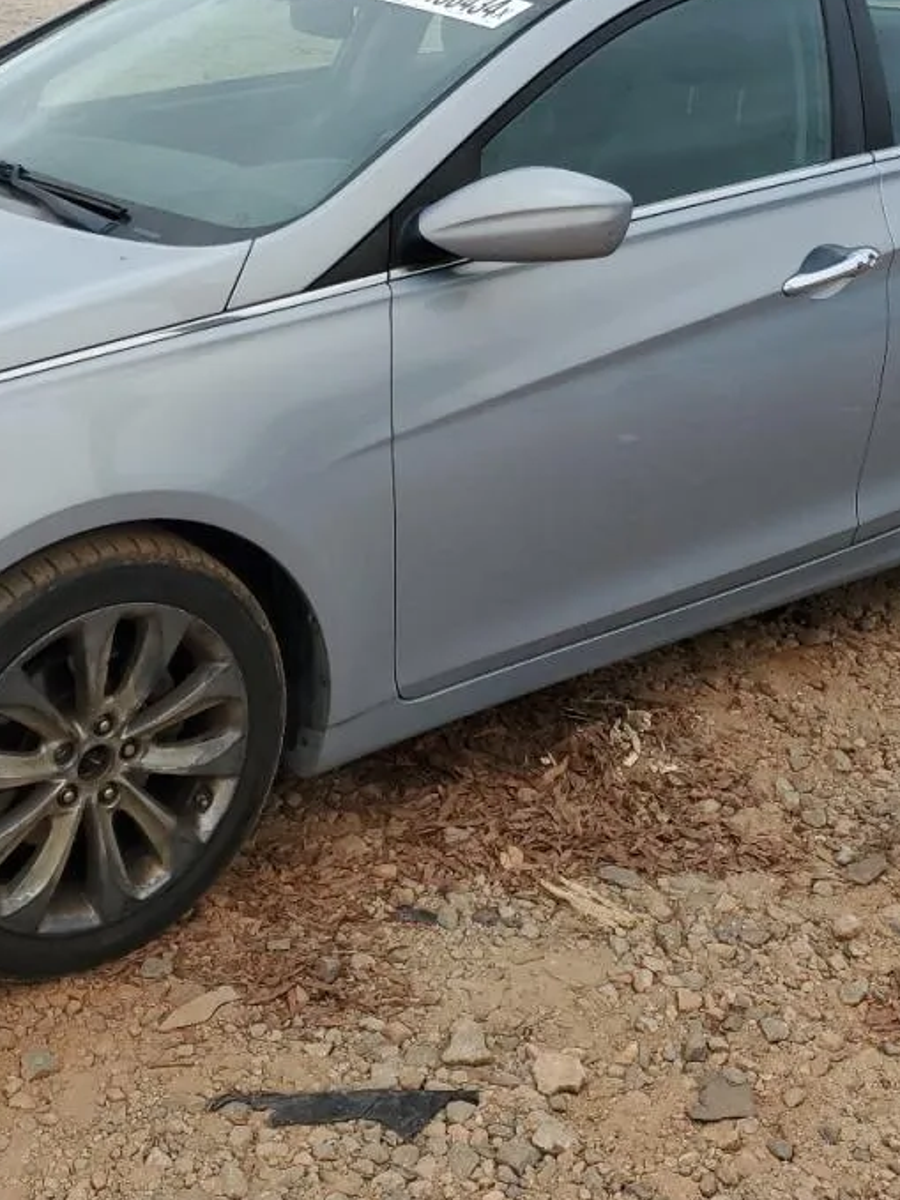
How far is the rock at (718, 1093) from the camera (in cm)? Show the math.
Edges: (689, 1106), (755, 1105)
Real size: about 9.7 cm
Size in pixels = sqrt((755 - 689)^2 + (1106 - 1105)^2) = 66 px
Focal length: about 1720 px
Distance from the camera = focal length * real size / size in pixels = 1720 * 9.7 / 66 = 252.8 cm
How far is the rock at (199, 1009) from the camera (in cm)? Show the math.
Edges: (161, 1030), (235, 990)
Real size: about 13.3 cm
Size in pixels = sqrt((235 - 161)^2 + (1030 - 990)^2) = 84 px
Distance from the camera = focal length * real size / size in pixels = 1720 * 13.3 / 84 = 272.3 cm
